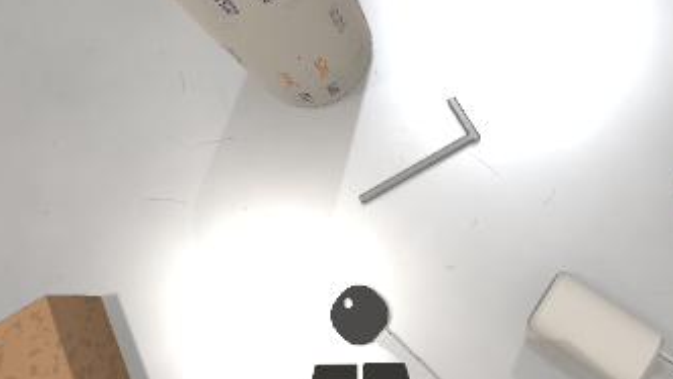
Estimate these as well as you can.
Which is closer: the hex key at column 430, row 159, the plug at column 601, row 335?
The plug
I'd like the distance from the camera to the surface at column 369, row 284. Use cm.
~24.5 cm
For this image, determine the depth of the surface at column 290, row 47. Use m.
~0.199 m
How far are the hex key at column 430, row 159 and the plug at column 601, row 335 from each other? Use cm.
~8.6 cm
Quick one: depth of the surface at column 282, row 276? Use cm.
~25.3 cm
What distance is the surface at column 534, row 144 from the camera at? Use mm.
~240 mm
